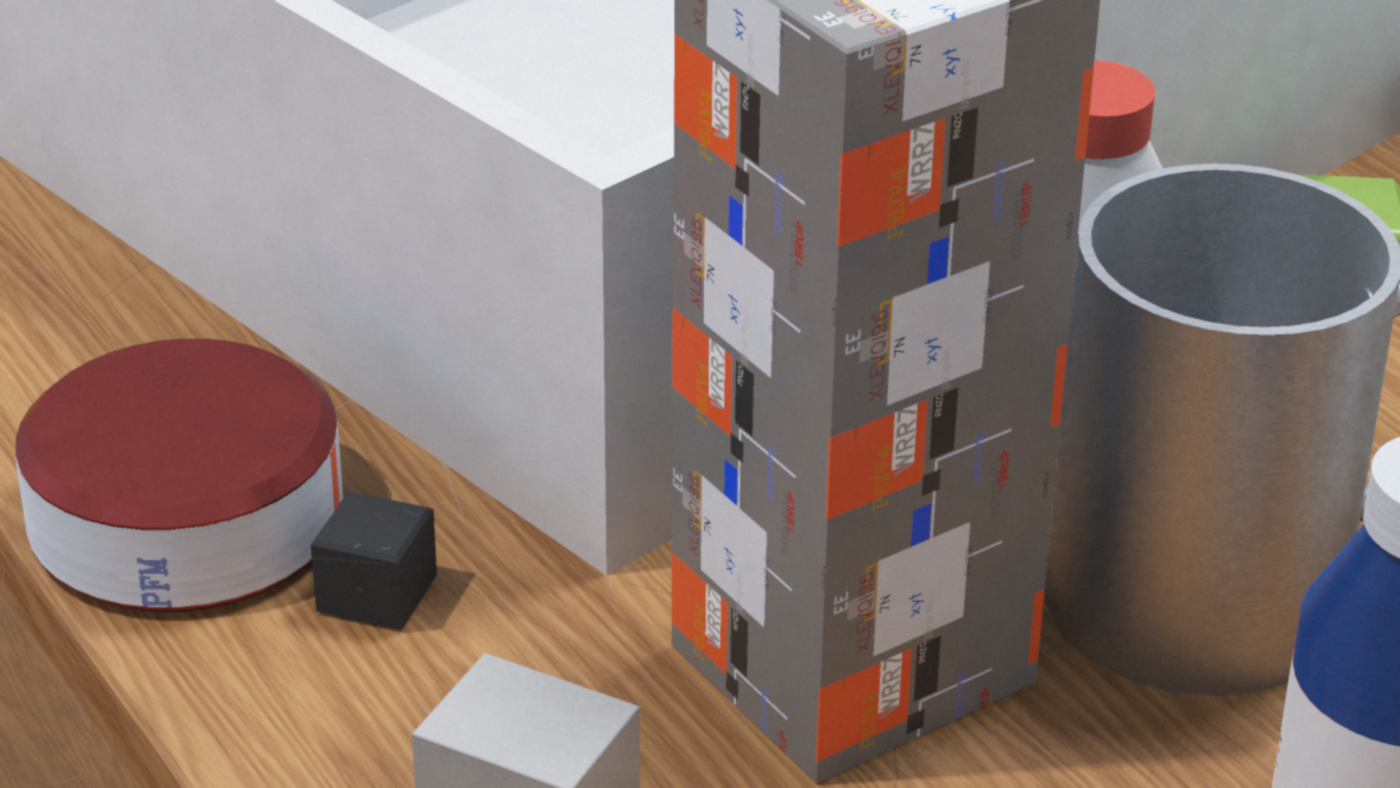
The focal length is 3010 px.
the spot at (1088, 186) vs the spot at (514, 76) nearer camera: the spot at (1088, 186)
the spot at (1164, 507) depth (from camera): 73.6 cm
estimated depth of the can at (178, 474): 78.0 cm
the block at (374, 560) distance from lens: 77.1 cm
farther of the spot at (578, 689) and the spot at (189, 108): the spot at (189, 108)
